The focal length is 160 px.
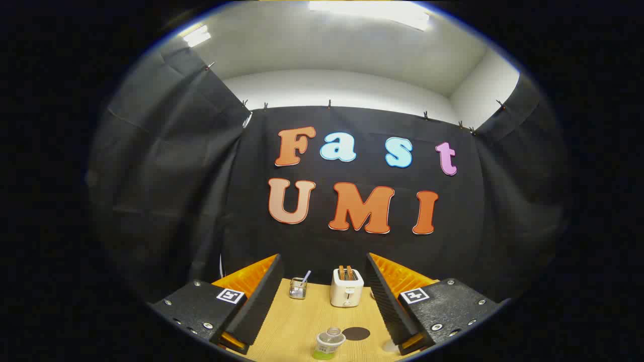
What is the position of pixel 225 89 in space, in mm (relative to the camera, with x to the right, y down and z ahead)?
(-753, -841, 841)

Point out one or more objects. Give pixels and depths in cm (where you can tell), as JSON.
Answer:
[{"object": "dark round coaster", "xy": [355, 334]}, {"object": "small clear bottle", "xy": [328, 345]}, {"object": "white toaster", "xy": [347, 287], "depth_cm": 56.6}, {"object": "wooden table", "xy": [302, 322]}, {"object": "small wire basket", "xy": [298, 288]}]

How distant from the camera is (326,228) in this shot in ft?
2.934

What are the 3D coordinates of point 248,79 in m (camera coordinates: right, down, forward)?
(-1.317, -2.117, 1.968)

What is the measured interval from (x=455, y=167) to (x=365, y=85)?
5.870ft

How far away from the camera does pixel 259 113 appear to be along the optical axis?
1226mm

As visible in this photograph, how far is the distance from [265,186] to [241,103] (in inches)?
35.56

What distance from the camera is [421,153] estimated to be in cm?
100.3

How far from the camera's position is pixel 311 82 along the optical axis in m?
1.875

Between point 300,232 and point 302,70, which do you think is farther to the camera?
point 302,70

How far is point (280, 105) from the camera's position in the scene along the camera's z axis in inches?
52.43

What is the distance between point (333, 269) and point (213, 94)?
1.505m

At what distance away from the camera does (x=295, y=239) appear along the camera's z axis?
89.5 centimetres

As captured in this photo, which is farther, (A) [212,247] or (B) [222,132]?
(B) [222,132]

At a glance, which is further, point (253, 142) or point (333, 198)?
point (253, 142)

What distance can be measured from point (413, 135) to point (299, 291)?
1337mm

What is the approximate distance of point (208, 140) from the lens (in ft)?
2.694

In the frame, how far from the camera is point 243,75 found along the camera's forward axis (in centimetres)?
200.9
